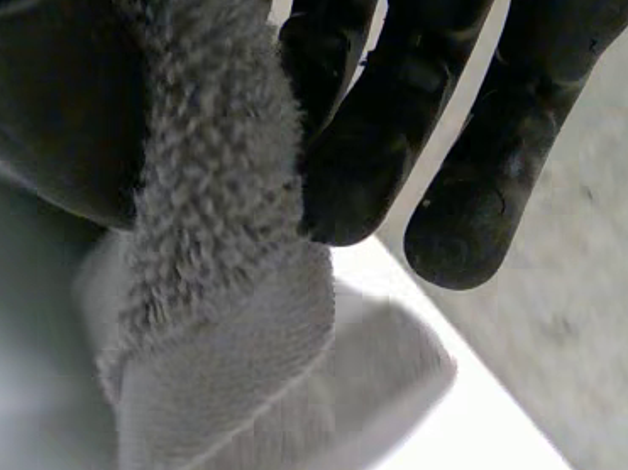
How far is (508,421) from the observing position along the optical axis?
0.552 m

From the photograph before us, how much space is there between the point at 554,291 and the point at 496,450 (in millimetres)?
183

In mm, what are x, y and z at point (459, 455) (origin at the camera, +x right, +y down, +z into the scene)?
(93, 141, 426)

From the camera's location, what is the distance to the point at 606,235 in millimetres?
597

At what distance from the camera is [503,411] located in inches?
22.18

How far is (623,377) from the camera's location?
1.899 feet

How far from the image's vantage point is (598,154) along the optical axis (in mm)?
607

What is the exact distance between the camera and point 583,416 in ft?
1.936

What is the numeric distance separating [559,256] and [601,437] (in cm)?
16.0

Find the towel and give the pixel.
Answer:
[222, 245]

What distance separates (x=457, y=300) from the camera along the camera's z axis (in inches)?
25.63

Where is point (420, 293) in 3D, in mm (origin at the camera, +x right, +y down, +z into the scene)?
(103, 58, 662)

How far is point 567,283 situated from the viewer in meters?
0.608
